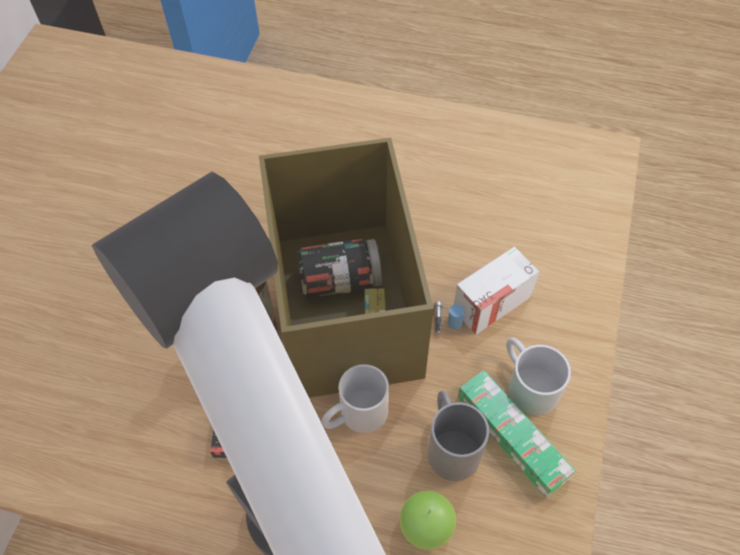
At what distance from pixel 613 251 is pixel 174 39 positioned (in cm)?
162.4

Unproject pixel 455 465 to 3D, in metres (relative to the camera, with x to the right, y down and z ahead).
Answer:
(0.116, 0.256, 1.080)

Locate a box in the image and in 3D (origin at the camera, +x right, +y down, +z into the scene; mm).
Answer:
(517, 435), at (211, 226, 1134)

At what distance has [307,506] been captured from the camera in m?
0.546

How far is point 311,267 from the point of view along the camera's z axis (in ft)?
4.050

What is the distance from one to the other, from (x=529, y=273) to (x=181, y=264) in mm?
778

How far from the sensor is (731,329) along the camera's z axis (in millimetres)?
2310

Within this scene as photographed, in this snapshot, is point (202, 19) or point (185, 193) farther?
point (202, 19)

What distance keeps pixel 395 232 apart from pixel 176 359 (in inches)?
15.70

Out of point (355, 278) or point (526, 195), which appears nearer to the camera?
point (355, 278)

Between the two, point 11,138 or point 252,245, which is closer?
point 252,245

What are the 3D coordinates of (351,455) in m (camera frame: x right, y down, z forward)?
(-0.028, 0.260, 1.160)

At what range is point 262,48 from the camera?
115.95 inches

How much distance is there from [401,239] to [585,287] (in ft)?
1.097

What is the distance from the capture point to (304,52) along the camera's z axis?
293.2 cm

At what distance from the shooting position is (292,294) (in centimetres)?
130.2

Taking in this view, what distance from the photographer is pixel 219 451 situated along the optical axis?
3.724 ft

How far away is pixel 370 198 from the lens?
51.12 inches

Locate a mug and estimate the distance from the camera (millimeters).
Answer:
(361, 395), 1205 millimeters
